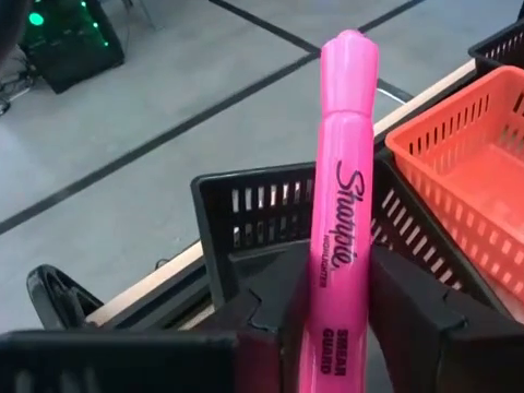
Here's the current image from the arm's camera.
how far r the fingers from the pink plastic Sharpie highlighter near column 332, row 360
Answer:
0.030 meters
